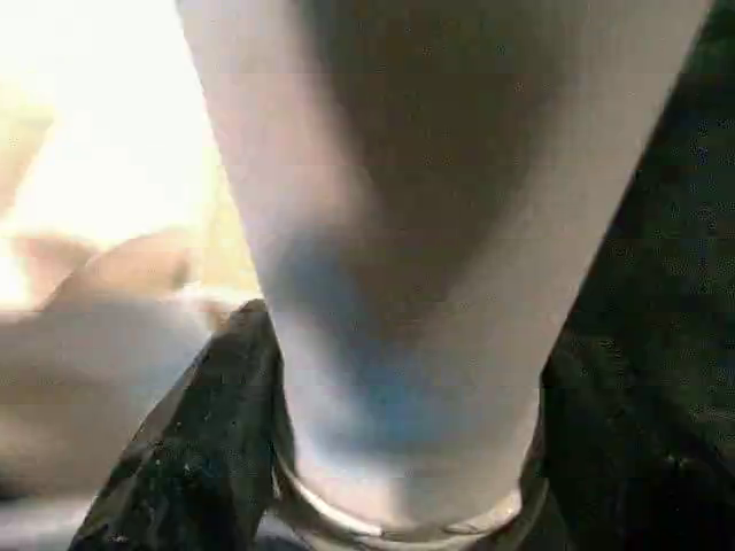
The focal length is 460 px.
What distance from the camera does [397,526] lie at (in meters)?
0.08

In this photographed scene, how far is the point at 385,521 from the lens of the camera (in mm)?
83

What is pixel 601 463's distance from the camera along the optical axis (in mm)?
68

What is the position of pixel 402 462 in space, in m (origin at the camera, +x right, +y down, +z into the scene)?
(0.006, 0.032, 0.078)

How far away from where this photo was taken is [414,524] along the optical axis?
3.25 inches

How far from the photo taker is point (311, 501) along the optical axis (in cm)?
8.5

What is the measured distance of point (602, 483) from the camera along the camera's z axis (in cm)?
6.8

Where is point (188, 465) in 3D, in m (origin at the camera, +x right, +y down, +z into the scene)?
(-0.025, 0.026, 0.062)

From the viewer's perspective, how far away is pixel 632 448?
0.208ft

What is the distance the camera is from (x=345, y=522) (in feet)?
0.28

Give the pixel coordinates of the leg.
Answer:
[426, 231]
